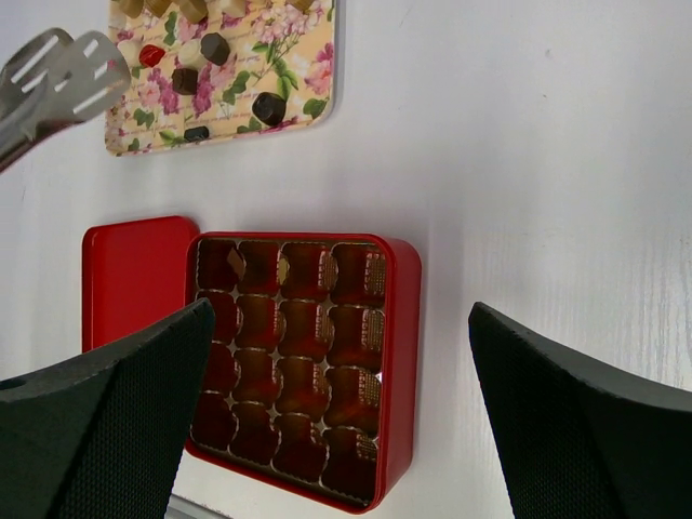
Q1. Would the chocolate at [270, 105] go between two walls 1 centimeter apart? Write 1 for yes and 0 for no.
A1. 0

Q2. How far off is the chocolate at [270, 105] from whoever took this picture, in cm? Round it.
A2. 37 centimeters

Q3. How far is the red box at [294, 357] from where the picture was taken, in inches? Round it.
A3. 13 inches

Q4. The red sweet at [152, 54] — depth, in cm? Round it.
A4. 45 centimeters

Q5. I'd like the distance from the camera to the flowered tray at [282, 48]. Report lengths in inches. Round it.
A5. 15 inches

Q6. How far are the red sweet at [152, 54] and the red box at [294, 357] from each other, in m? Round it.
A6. 0.36 meters

